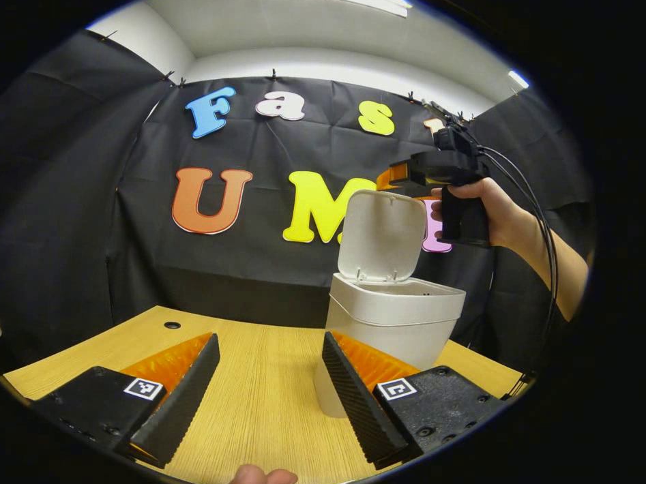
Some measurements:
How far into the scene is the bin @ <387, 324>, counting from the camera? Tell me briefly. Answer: Close to 23.4 centimeters.
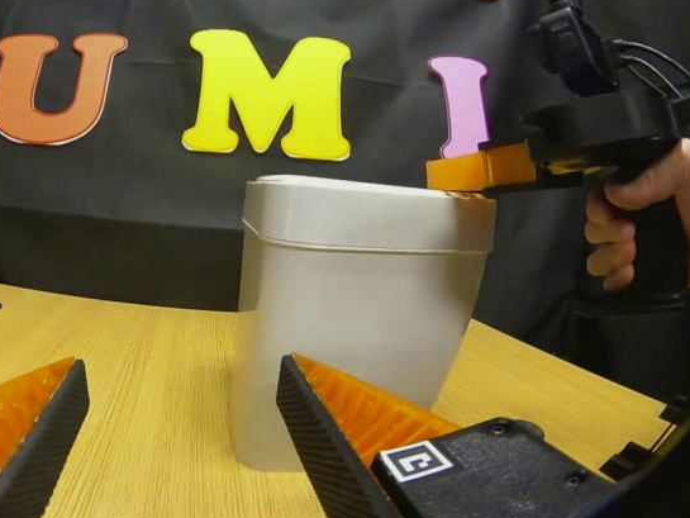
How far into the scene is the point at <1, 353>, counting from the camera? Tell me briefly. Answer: Close to 35.4 centimeters.
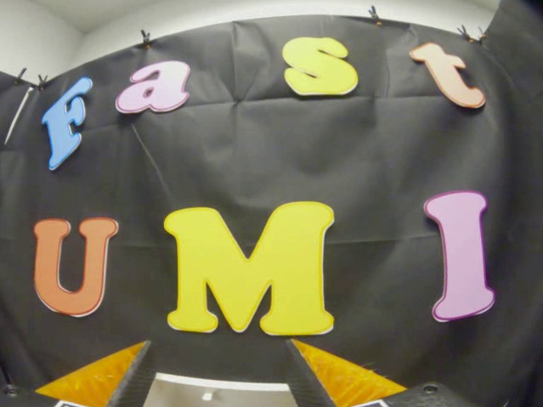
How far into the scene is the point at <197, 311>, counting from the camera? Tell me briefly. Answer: Close to 51.2 centimeters.
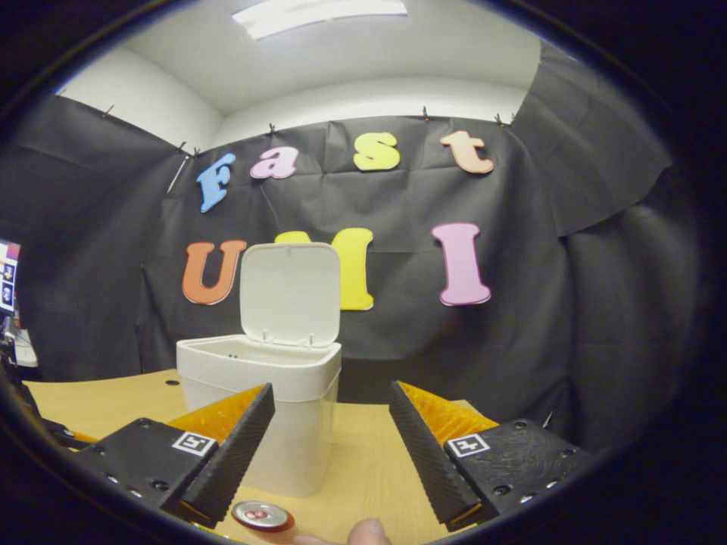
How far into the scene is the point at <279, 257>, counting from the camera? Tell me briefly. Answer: Close to 41.6 centimeters.
